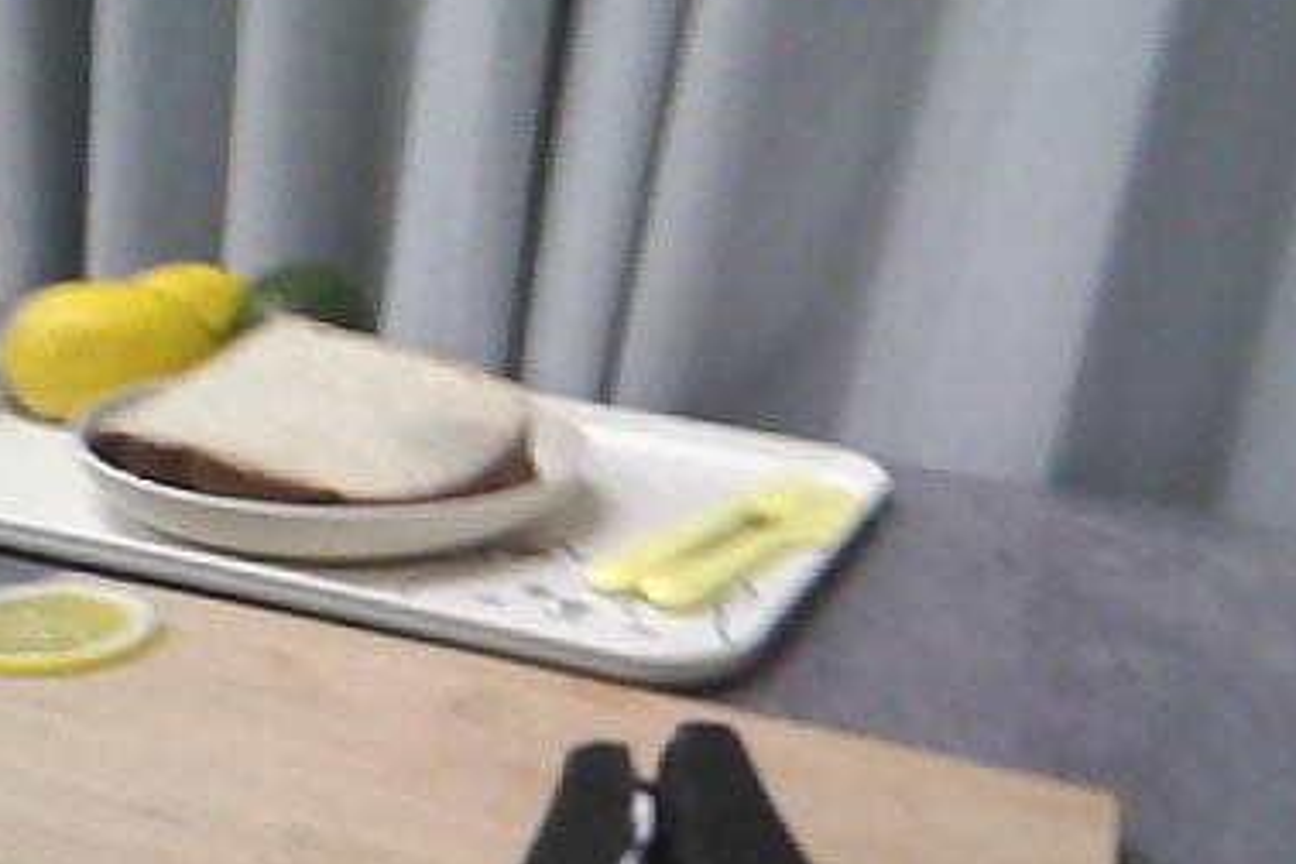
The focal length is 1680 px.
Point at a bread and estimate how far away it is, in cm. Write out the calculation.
Pixel: (300, 413)
Endpoints: (148, 397), (528, 429)
Apparent span = sqrt((528 - 148)^2 + (429 - 397)^2) = 381 px
Real span: about 14.3 cm
Distance from the camera = focal length * real span / apparent span = 1680 * 14.3 / 381 = 63.1 cm
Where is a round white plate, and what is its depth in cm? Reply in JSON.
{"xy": [217, 522], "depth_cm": 57.2}
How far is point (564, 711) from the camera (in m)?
0.464
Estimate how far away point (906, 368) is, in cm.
84.0
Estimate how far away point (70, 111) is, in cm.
97.0
